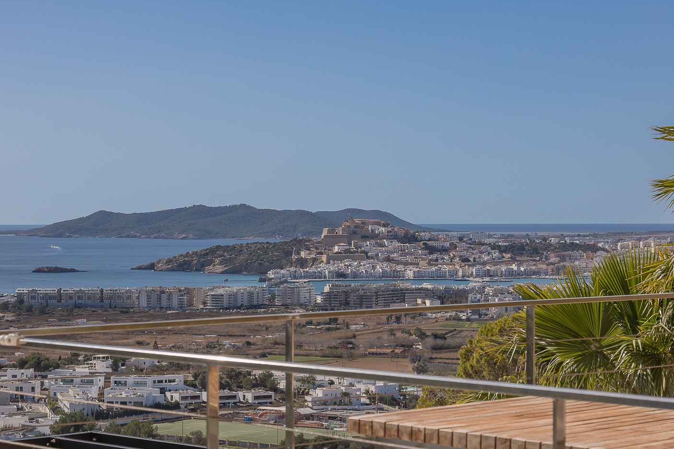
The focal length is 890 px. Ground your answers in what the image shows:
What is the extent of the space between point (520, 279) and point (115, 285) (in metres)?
26.5

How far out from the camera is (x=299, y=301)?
48307 mm

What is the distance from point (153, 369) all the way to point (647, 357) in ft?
81.4

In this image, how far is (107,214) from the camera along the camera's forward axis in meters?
67.1

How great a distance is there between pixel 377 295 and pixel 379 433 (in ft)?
145

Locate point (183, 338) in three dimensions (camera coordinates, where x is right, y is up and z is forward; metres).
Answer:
(-6.66, -4.95, 38.75)

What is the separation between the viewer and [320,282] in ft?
170

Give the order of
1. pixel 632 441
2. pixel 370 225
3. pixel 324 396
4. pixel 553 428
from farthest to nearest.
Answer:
pixel 370 225 → pixel 324 396 → pixel 632 441 → pixel 553 428

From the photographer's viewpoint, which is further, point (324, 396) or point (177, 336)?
point (177, 336)

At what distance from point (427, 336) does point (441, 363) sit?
3.27 metres

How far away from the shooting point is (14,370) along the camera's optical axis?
30.0m

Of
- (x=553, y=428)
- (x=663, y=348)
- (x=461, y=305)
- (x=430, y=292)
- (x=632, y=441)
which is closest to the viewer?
(x=553, y=428)

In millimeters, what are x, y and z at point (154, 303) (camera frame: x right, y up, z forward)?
(-9841, -4246, 48035)

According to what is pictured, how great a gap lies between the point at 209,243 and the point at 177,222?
4.82 m

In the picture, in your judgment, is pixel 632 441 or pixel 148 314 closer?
pixel 632 441

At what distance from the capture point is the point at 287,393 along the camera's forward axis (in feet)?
11.5

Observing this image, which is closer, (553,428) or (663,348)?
(553,428)

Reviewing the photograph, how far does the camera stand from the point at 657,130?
24.7 feet

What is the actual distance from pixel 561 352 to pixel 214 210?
5812 cm

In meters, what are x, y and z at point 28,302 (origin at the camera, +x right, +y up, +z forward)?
(-16.05, -4.07, 46.34)

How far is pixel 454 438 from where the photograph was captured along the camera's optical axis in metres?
2.83

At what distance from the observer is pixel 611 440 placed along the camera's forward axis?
8.64 feet

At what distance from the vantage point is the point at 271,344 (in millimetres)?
33343
